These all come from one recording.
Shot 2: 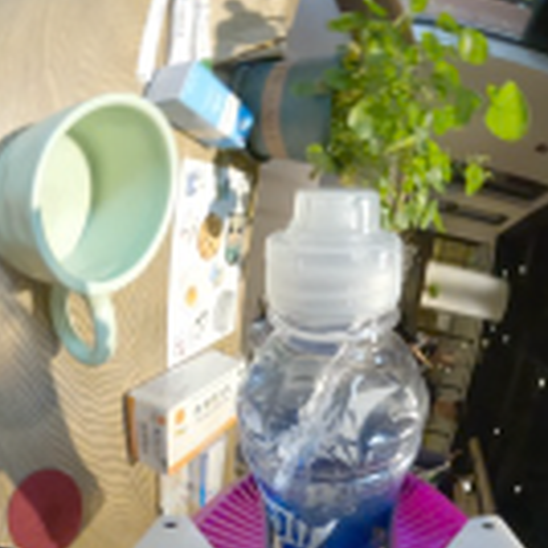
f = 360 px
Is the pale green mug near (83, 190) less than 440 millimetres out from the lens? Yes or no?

Yes

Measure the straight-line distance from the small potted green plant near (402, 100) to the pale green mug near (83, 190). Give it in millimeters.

272

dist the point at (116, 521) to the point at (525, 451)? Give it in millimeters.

4773

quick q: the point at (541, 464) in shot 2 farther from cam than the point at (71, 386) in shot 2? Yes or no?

Yes

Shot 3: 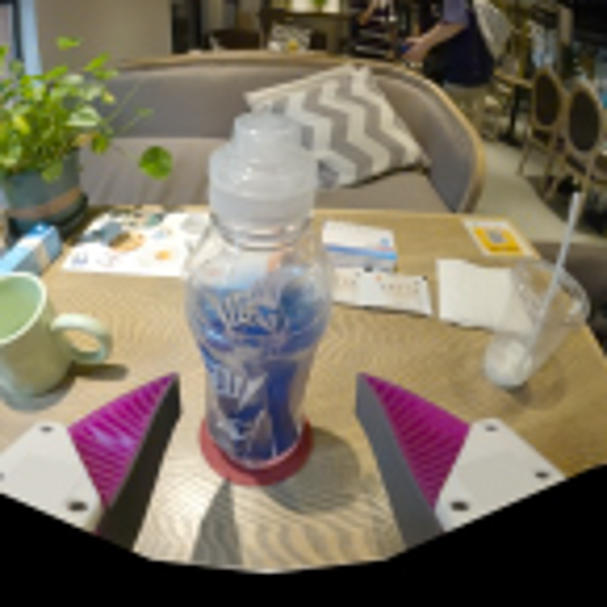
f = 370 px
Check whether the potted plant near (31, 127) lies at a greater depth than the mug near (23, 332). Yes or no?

Yes

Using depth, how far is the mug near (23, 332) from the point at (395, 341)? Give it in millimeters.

349

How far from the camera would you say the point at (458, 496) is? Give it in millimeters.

75

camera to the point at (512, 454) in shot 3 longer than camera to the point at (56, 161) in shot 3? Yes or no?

No

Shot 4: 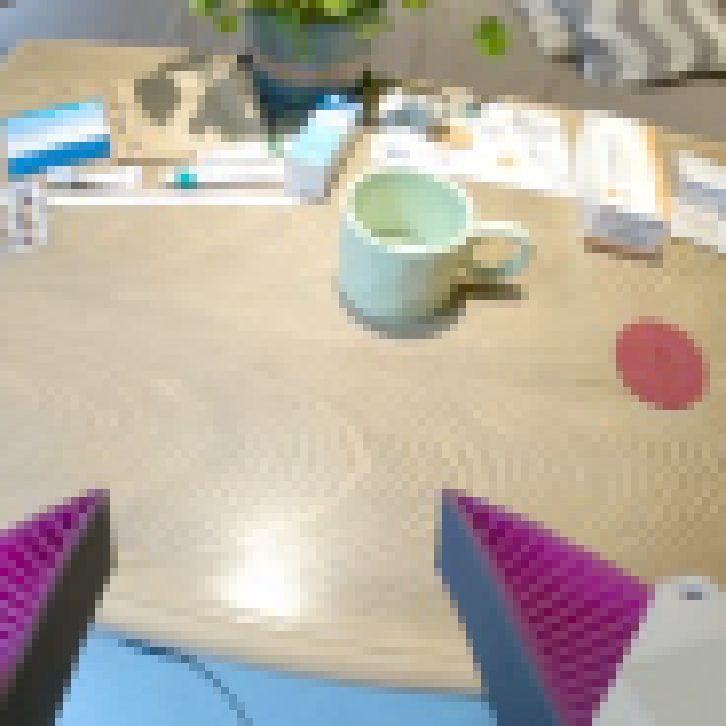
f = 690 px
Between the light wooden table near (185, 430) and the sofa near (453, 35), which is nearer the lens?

light wooden table

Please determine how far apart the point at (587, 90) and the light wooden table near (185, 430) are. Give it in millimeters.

1107

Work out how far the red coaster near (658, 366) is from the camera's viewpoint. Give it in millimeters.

543

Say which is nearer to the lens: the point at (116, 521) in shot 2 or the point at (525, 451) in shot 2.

point at (116, 521) in shot 2

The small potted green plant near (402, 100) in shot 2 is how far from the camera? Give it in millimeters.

286

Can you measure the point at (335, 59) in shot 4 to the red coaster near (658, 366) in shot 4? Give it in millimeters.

424

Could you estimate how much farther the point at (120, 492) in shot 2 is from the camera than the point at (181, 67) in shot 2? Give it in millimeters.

45

